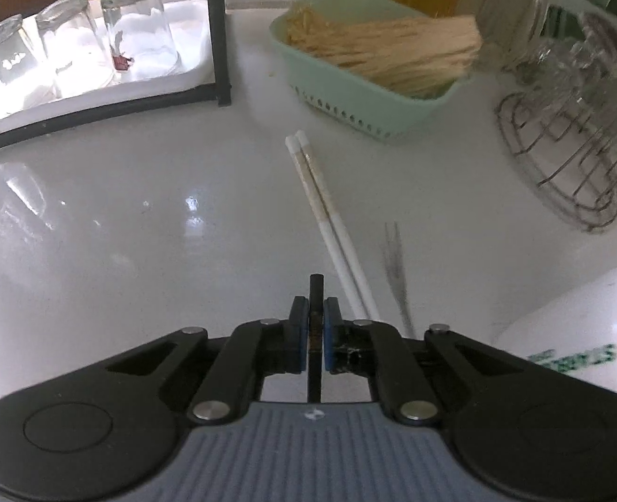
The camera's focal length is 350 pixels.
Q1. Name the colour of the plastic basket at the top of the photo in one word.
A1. Green

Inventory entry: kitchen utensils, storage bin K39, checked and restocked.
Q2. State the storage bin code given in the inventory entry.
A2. The storage bin code is K39.

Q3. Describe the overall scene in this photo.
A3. A robot gripper reaches over a shiny pale surface, with a pair of chopsticks and a fork lying ahead of it. Behind them are a plastic basket holding a bundle of thin sticks or strands, some glassware on a dark-edged tray, and a wire rack. A white object with printed markings is partly visible at the right edge.

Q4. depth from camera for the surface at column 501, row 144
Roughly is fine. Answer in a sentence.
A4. The depth of the surface at column 501, row 144 is 28 cm.

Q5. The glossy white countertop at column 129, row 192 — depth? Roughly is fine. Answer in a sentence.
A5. The glossy white countertop at column 129, row 192 has a depth from the camera of 22 cm.

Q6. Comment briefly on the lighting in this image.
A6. Dim, with bright reflections

